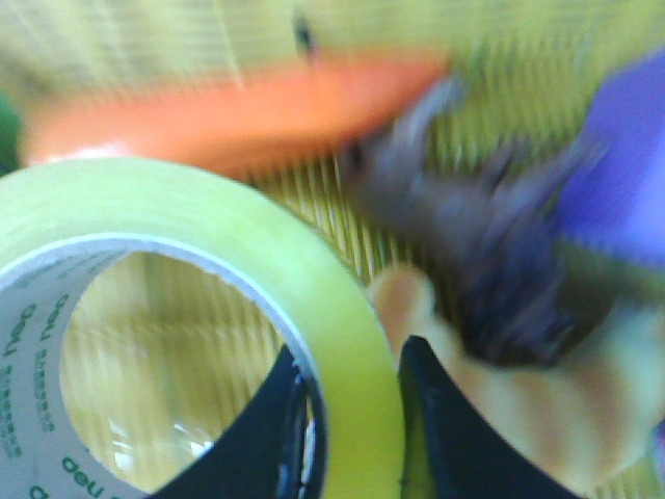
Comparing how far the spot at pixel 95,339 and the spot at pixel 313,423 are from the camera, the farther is the spot at pixel 95,339.
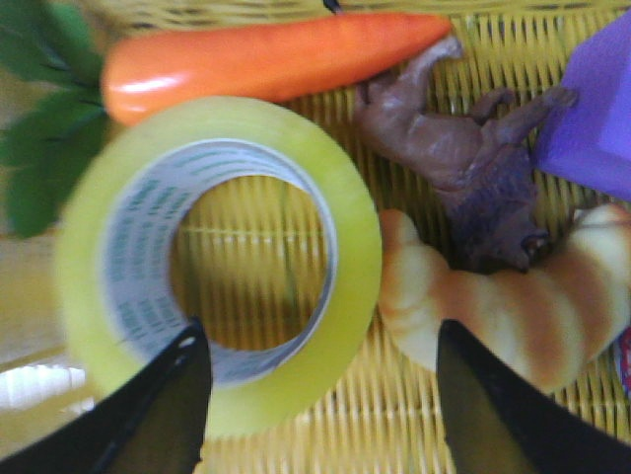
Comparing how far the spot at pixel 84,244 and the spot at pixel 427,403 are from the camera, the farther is the spot at pixel 427,403.
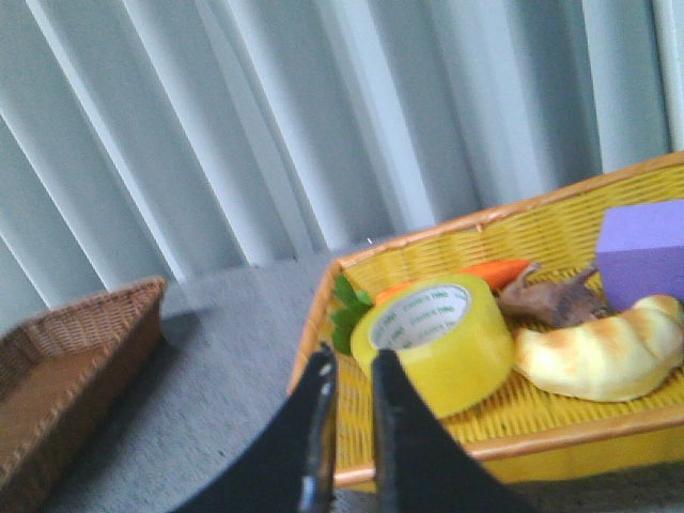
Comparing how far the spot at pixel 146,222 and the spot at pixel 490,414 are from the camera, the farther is the spot at pixel 146,222.
